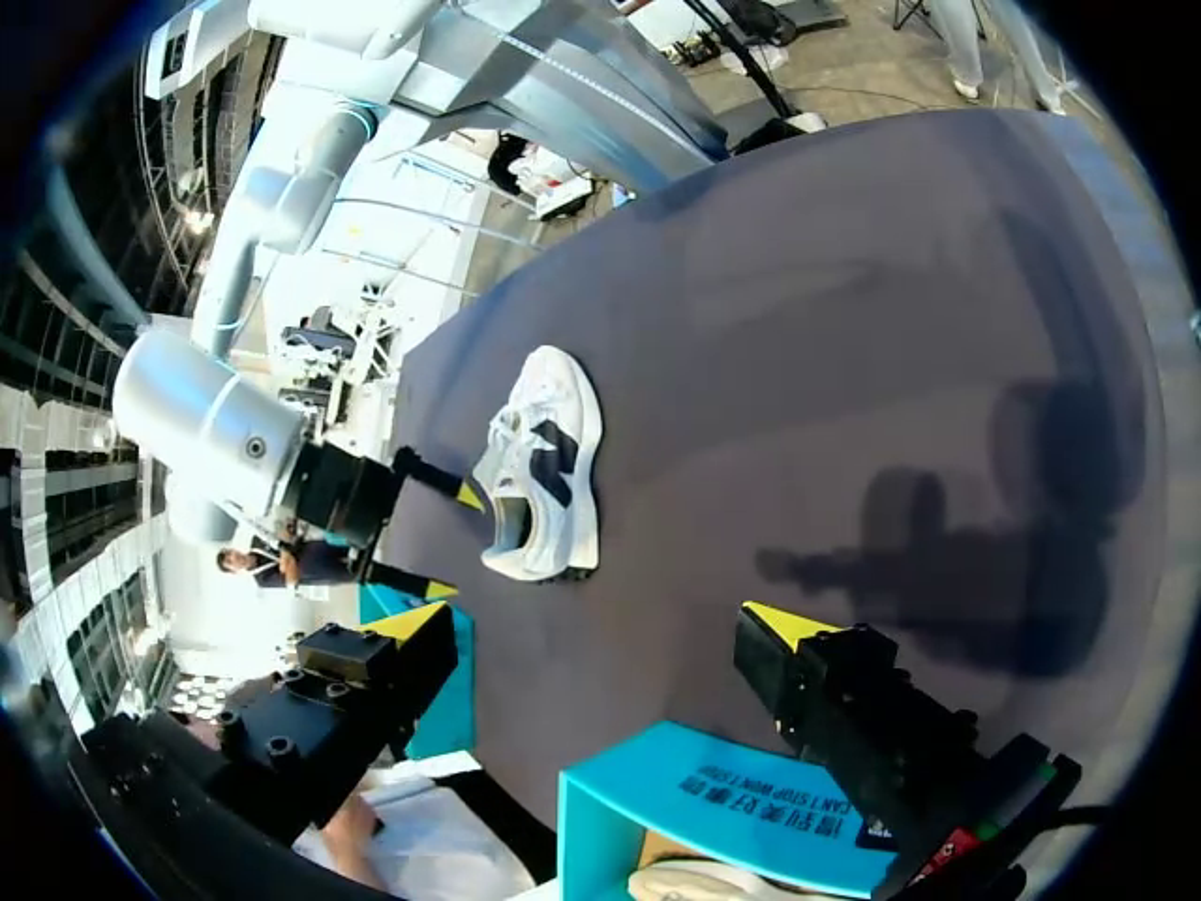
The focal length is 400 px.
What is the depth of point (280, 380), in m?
4.764
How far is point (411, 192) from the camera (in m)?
2.683
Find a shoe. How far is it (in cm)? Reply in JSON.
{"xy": [532, 470], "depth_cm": 41.5}
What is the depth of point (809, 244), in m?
0.301
